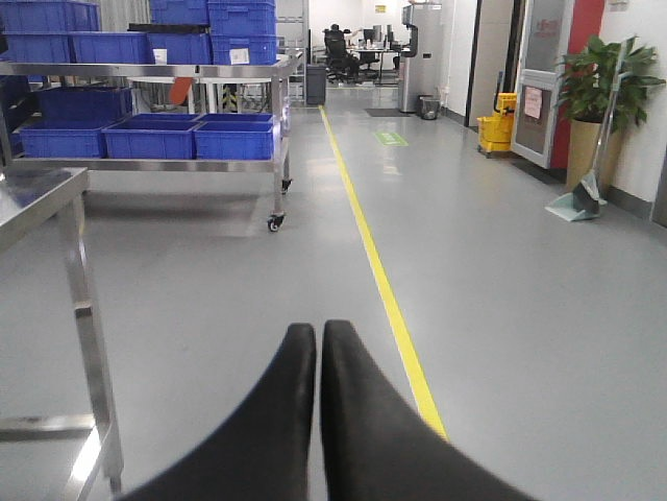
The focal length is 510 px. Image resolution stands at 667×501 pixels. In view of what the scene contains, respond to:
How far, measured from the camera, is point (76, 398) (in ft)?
4.995

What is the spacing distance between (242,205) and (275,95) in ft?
3.017

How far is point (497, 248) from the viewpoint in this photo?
2.642 meters

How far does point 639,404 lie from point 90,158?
8.691 ft

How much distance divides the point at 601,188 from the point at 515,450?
243.8 centimetres

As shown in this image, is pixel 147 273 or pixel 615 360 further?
pixel 147 273

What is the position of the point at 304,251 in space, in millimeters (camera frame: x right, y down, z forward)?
(-84, 118, 2578)

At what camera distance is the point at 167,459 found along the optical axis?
130.6 centimetres

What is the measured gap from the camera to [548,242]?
2728 mm

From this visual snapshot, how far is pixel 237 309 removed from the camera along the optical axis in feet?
6.656

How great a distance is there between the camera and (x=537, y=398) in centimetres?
155.5

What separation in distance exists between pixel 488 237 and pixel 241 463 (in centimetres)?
286.3

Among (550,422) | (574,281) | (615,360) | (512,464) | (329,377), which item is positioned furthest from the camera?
(574,281)

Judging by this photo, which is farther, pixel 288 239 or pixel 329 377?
pixel 288 239

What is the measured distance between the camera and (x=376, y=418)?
0.258 feet

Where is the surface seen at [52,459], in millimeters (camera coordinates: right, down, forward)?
(-678, 585, 1309)

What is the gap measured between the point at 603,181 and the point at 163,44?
107.52 inches

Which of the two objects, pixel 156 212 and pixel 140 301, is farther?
pixel 156 212

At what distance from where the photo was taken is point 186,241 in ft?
8.781

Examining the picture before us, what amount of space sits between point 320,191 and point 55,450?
2.461 m

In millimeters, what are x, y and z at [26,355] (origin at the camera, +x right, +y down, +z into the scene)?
(-976, 423, 1720)

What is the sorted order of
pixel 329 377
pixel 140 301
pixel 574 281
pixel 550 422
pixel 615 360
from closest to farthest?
pixel 329 377 → pixel 550 422 → pixel 615 360 → pixel 140 301 → pixel 574 281

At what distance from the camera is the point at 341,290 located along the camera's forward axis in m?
2.189
